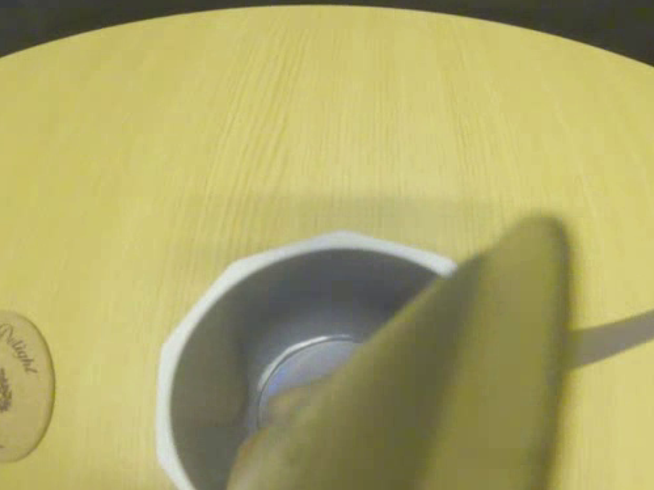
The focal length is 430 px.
What is the distance between the camera and the spot at pixel (32, 446)? In inches, please. 5.8
Check if the spot at pixel (594, 355) is closer to camera than the spot at pixel (176, 68). Return a boolean. True
What's the z-distance of the spot at pixel (519, 130) from the camera? In inches, please. 9.3
Say which is nearer to the lens: the spot at pixel (125, 429) or the spot at pixel (240, 147). spot at pixel (125, 429)
Straight-line distance, the spot at pixel (577, 358) to the spot at pixel (32, 446)? In inches, please. 10.8
What's the camera depth reading for the spot at pixel (577, 358)? In inches, please. 6.6
Length of the straight line joining the spot at pixel (519, 130) and the spot at pixel (594, 355)? In inches, please. 6.2
How far apart are the spot at pixel (176, 68) and the spot at pixel (240, 147) in real space, point to point? In inches, please. 4.6
